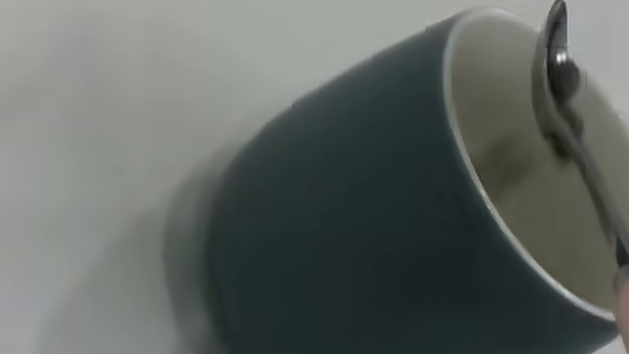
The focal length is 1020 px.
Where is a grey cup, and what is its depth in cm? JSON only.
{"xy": [371, 276], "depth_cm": 21.8}
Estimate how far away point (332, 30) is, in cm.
35.3
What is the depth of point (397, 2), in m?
0.393
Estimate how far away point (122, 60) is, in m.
0.277
